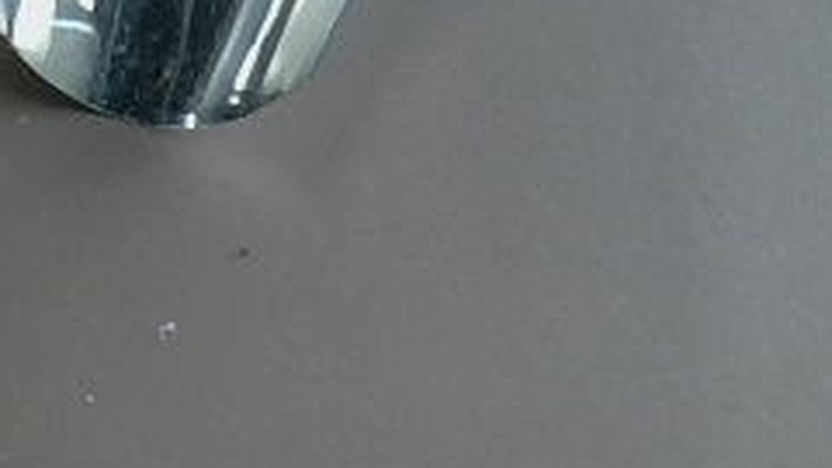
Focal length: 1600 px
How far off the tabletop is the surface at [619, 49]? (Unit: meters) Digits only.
0.000
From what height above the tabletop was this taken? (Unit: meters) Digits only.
0.317
